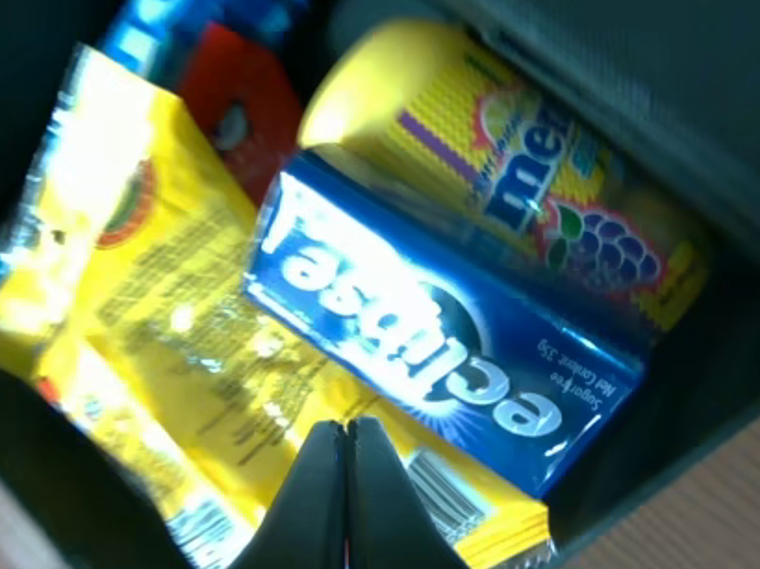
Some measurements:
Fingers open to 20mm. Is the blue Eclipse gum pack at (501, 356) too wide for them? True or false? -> True
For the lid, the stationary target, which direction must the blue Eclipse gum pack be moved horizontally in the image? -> right
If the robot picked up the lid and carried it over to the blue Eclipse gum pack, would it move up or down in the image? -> down
